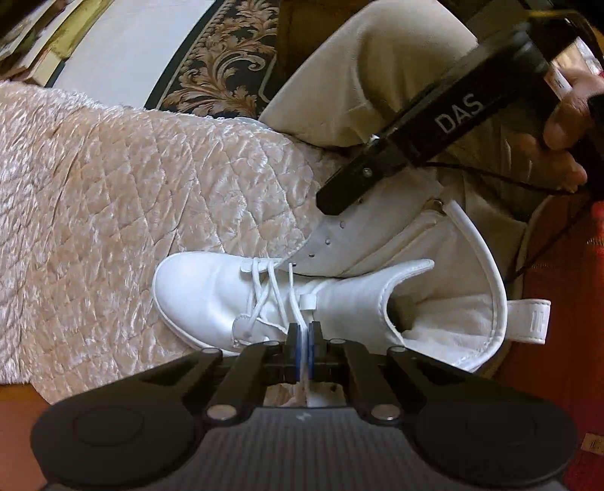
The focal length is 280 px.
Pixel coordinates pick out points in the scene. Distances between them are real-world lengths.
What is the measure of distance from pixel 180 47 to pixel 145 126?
0.754 m

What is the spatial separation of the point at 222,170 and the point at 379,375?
29.9cm

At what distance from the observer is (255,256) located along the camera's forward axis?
30.4 centimetres

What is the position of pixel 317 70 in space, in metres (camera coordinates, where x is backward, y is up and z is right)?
(-0.254, 0.210, 0.014)

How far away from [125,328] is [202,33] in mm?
1039

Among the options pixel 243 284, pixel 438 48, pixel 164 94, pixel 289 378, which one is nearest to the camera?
pixel 289 378

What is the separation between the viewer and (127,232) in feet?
0.978

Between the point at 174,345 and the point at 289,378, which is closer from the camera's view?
the point at 289,378

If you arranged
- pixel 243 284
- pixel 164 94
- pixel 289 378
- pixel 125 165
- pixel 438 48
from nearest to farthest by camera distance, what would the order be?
pixel 289 378 → pixel 438 48 → pixel 243 284 → pixel 125 165 → pixel 164 94

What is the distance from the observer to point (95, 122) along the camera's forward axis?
30.6 centimetres

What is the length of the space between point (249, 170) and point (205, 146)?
0.231 ft

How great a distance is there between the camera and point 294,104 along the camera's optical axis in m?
0.310

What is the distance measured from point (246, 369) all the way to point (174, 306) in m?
0.209

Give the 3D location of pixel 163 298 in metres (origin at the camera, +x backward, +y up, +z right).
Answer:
(-0.257, -0.037, -0.143)

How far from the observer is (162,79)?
2.326ft

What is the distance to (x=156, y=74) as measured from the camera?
28.08 inches

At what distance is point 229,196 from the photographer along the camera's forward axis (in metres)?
0.307

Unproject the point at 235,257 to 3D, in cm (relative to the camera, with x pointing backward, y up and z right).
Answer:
(-28.6, 0.6, -7.2)

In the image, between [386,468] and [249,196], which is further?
[249,196]

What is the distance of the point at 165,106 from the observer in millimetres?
702

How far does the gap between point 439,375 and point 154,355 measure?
12.66 inches

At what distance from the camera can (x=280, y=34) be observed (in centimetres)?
44.0

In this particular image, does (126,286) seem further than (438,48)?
Yes
